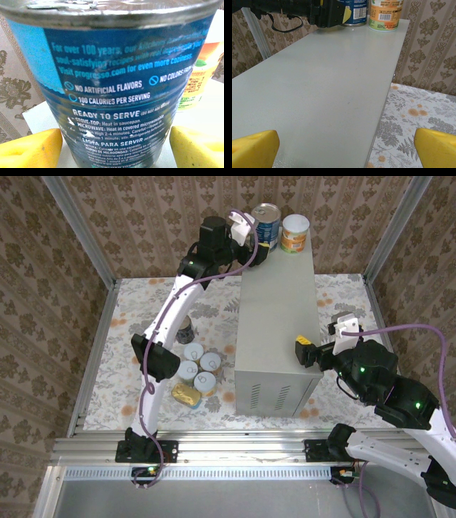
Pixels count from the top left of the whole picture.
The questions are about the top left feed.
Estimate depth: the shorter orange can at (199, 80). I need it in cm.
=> ~11.9 cm
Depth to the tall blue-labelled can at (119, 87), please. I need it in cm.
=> ~4.6 cm
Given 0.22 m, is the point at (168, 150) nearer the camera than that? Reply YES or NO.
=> YES
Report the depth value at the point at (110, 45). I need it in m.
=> ~0.039 m
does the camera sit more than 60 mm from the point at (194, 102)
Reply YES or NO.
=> YES
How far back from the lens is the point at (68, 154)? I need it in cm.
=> ~11.5 cm
